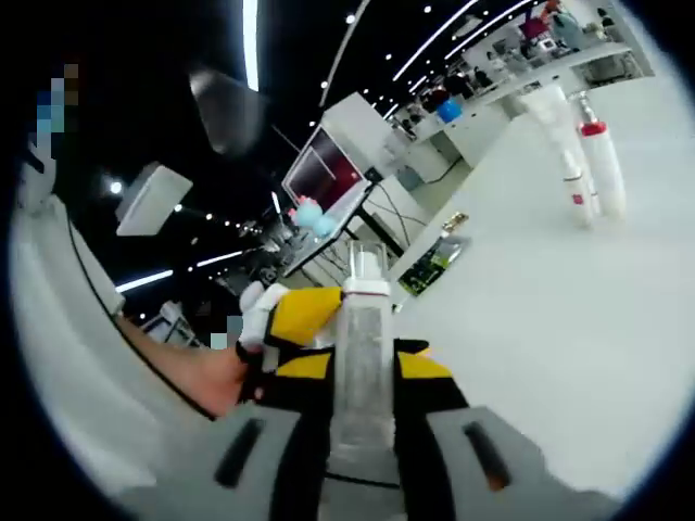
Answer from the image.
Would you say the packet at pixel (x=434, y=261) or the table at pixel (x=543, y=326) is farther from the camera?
I'd go with the packet.
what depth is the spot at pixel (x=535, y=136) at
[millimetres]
Maybe 473 millimetres.
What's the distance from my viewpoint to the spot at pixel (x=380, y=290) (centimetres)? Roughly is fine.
I'd estimate 12 centimetres.
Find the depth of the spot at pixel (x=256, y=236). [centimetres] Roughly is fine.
The camera is 534 centimetres from the spot at pixel (x=256, y=236).
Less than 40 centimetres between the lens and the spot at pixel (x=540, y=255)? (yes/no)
yes
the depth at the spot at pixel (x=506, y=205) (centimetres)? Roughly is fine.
Approximately 39 centimetres.
